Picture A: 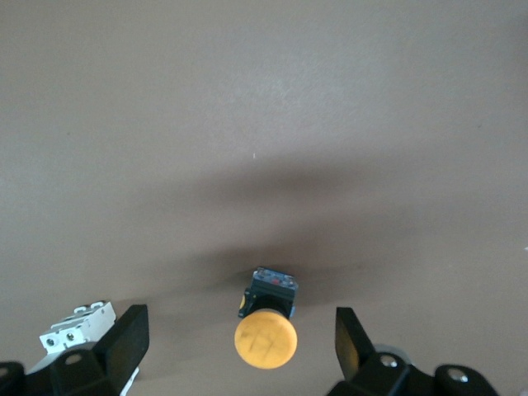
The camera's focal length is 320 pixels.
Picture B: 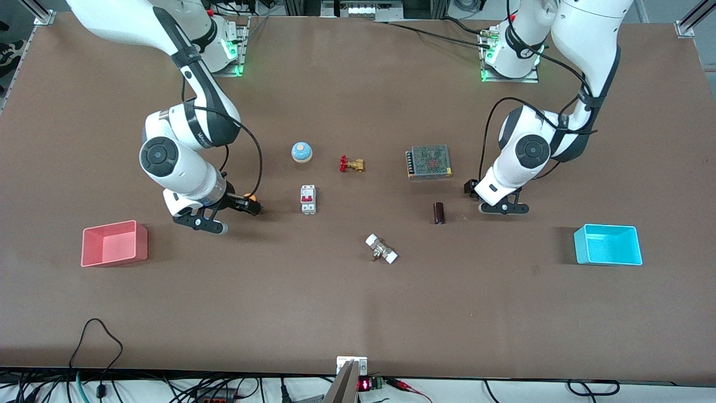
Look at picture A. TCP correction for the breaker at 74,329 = 13.7 cm to the left, 5.0 cm down
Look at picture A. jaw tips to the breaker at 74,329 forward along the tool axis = 7.7 cm
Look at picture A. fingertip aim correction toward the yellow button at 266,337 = 1.1 cm to the right, 2.9 cm down
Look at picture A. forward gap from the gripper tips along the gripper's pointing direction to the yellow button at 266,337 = 2.9 cm
